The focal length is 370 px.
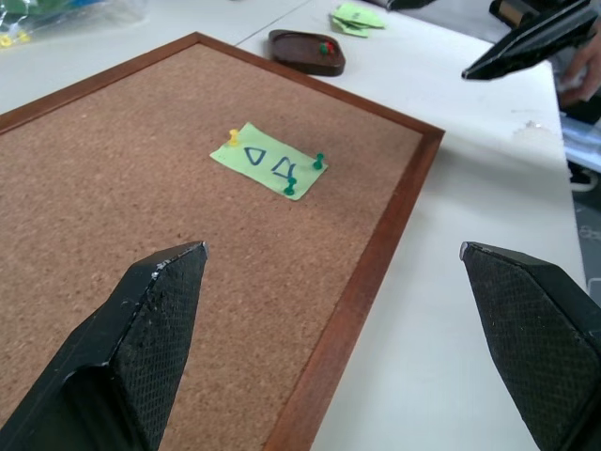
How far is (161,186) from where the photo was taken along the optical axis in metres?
0.256

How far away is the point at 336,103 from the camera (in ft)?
1.225

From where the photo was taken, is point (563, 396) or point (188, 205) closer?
point (563, 396)

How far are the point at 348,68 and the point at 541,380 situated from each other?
43.9cm

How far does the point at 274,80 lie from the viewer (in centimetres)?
38.6

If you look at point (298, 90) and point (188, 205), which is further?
point (298, 90)

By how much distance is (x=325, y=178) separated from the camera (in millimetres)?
290

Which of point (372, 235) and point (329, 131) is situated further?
point (329, 131)

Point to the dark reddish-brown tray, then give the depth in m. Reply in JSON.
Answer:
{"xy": [307, 52], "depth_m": 0.434}

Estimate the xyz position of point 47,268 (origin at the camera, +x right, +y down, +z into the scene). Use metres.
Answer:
(-0.140, 0.023, 0.203)

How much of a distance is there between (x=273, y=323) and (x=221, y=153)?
0.484 feet

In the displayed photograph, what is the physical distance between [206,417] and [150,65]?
33.6cm

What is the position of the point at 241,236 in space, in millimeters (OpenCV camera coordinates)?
(-38, 6, 239)

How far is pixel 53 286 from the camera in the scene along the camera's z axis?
19.7cm

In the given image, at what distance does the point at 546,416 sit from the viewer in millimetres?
68

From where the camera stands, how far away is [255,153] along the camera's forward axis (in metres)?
0.296

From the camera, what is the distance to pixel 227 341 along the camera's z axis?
0.633 ft

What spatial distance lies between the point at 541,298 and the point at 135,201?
234 millimetres
